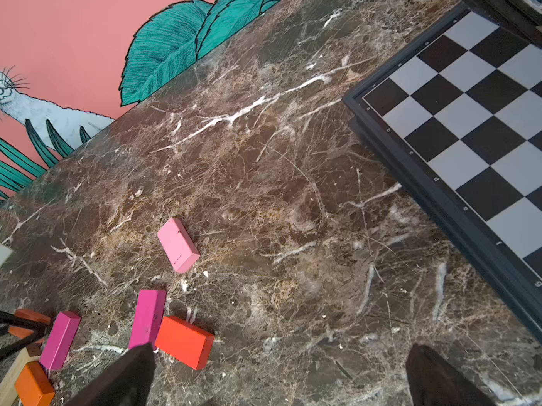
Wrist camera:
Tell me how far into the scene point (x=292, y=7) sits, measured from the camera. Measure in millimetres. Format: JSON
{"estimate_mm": 379}
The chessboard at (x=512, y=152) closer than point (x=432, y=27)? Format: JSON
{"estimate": true}
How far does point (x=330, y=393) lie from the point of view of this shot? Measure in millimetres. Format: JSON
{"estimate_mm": 208}
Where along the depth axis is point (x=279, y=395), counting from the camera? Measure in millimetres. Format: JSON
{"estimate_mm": 223}
